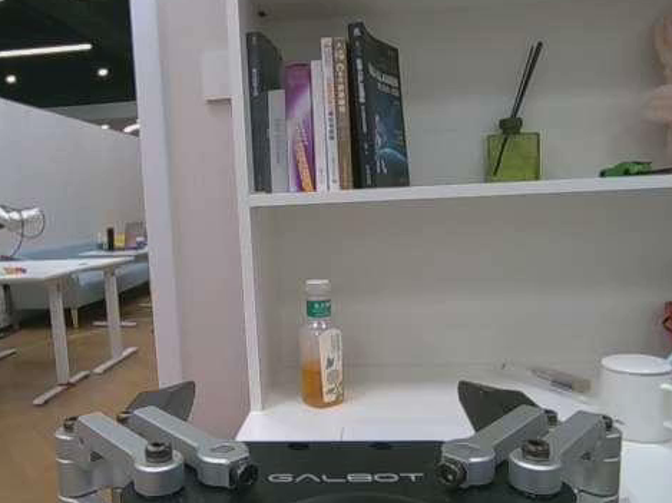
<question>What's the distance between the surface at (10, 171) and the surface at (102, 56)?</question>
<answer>79.6 inches</answer>
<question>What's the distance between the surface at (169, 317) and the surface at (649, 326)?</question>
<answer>36.8 inches</answer>
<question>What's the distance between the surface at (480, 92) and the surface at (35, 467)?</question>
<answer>93.9 inches</answer>
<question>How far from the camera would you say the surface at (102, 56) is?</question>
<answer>256.7 inches</answer>
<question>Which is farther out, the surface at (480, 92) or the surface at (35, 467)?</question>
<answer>the surface at (35, 467)</answer>
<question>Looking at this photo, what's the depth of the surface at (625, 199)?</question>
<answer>42.3 inches</answer>
